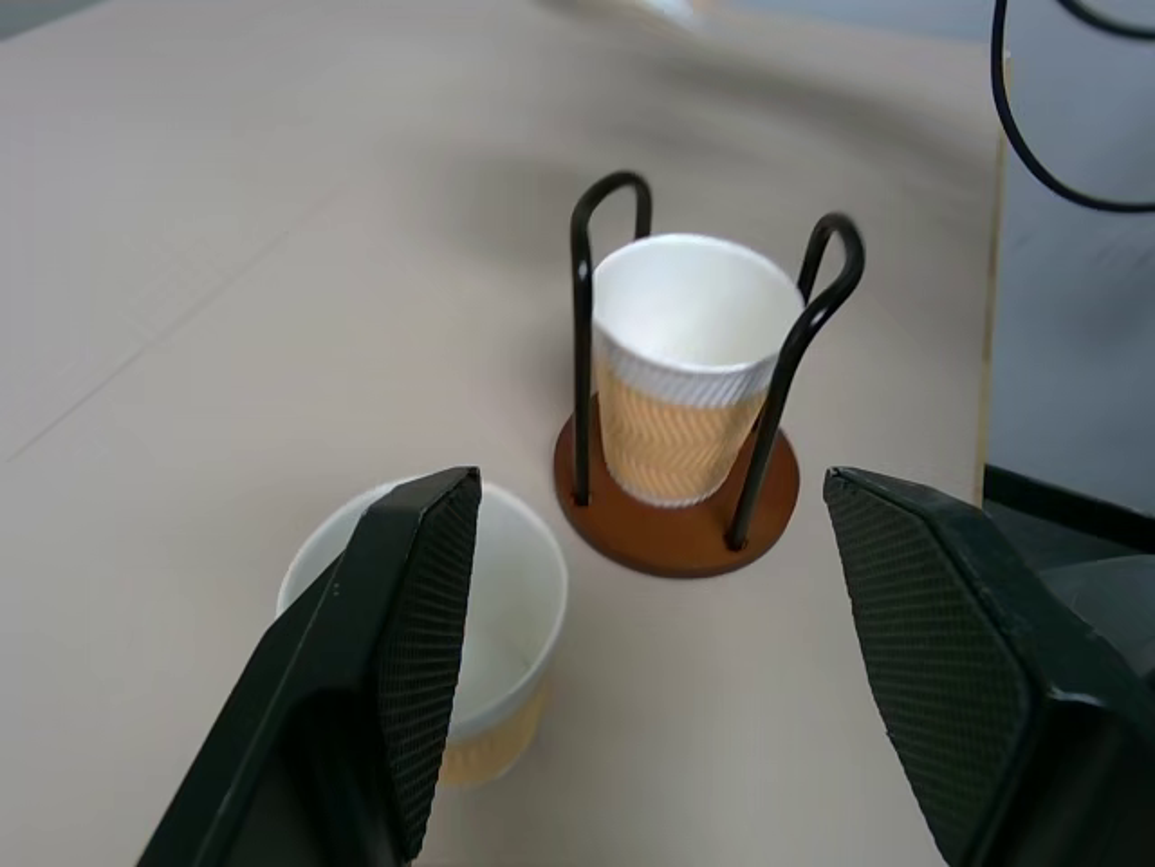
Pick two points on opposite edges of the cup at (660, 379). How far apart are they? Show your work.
Real size ≈ 10.2 cm
Endpoints: (617, 482), (719, 241)
Size in pixels = √((719 - 617)² + (482 - 241)²) = 262 px
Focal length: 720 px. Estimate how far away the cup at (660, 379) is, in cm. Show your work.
Depth = focal length × real size / size in pixels = 720 × 10.2 / 262 = 28.0 cm
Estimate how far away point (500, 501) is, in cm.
20.5
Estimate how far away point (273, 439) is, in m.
0.323
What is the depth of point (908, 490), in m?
0.087
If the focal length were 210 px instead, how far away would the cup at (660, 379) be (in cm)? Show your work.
Depth = focal length × real size / size in pixels = 210 × 10.2 / 262 = 8.2 cm
